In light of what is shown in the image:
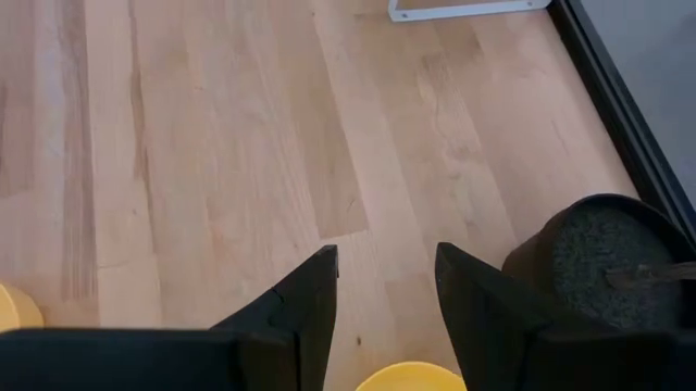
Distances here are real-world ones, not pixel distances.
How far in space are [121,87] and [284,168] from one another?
0.595 ft

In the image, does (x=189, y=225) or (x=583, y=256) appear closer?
(x=583, y=256)

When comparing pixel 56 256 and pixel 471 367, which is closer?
pixel 471 367

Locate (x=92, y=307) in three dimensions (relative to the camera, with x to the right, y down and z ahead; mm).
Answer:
(-207, 89, 281)

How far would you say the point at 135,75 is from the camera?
0.348 meters

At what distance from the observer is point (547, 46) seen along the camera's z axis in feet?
1.406

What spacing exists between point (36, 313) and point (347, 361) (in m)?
0.243

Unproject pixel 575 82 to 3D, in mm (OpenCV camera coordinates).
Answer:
(270, -139, 416)

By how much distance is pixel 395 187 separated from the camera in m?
0.346

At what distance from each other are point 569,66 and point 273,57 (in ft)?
1.150

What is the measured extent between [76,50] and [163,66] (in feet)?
0.283

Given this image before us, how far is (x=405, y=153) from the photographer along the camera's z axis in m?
0.359

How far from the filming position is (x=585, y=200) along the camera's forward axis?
0.256 metres

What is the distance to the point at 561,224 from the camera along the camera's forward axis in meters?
0.254

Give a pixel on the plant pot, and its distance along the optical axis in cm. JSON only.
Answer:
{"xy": [609, 255], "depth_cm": 25.8}

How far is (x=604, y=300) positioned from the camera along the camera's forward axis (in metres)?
0.247

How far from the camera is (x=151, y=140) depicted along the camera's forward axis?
0.330 m

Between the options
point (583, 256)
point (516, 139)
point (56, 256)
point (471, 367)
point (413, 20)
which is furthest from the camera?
point (413, 20)

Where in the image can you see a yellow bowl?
(412, 376)
